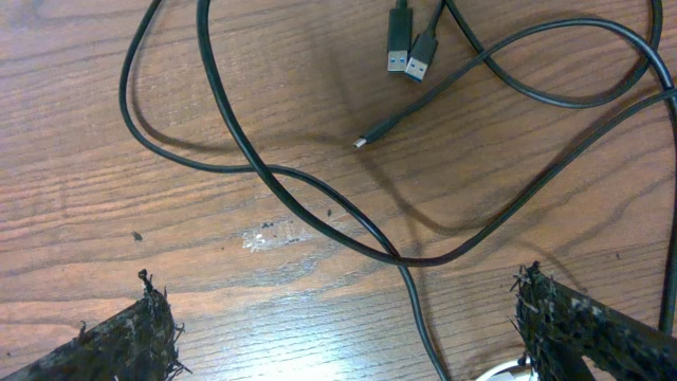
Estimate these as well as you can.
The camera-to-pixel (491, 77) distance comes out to 8.8 in.
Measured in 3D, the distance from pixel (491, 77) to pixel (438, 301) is 5.8 in.
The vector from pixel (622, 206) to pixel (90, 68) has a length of 14.7 in.
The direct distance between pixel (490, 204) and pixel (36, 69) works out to 13.4 in.
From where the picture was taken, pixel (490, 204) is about 8.4 in away.
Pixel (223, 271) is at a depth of 8.8 in.
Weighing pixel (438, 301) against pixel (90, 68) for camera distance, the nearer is pixel (438, 301).
